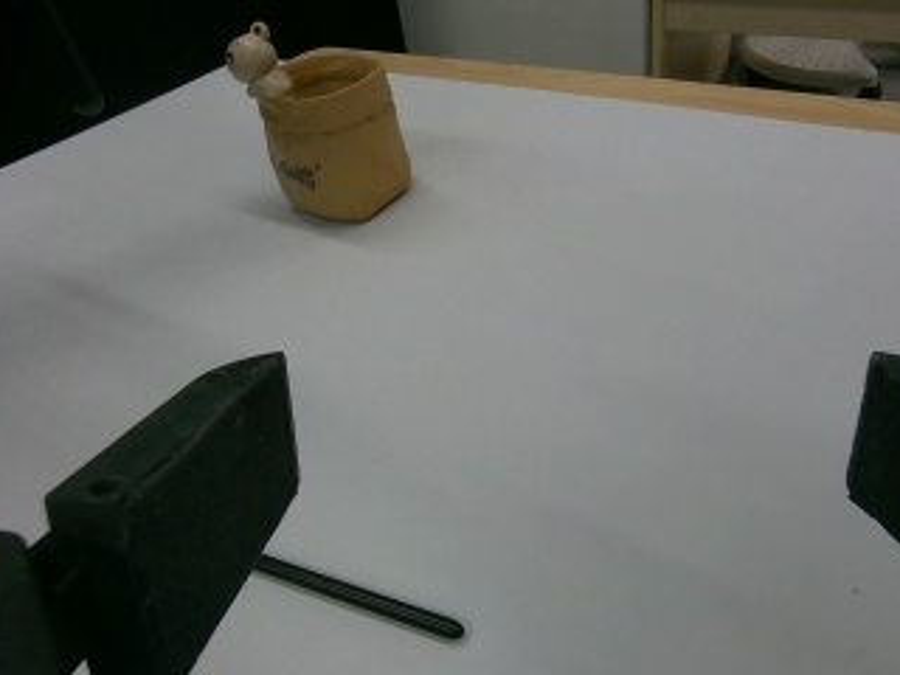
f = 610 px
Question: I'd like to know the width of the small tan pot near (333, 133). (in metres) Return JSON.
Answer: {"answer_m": 0.074}

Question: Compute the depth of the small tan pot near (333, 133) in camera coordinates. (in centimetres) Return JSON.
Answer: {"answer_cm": 33.0}

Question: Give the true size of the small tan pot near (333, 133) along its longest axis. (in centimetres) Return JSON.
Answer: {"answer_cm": 10.7}

